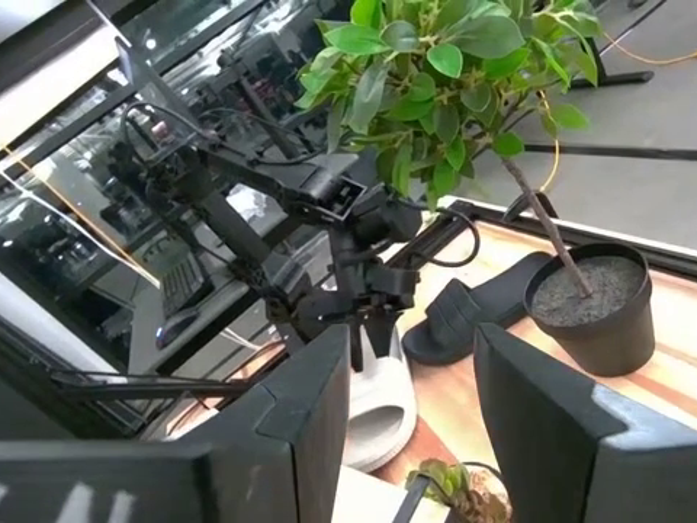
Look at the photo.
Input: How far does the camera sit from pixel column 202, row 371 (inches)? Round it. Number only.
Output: 45
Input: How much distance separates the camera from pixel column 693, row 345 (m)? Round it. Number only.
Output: 0.45
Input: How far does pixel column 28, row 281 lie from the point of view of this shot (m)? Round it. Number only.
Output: 3.49
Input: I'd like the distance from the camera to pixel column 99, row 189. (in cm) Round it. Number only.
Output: 368
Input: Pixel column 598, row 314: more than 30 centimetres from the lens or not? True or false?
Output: true
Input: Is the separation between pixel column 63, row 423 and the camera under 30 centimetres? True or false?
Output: false
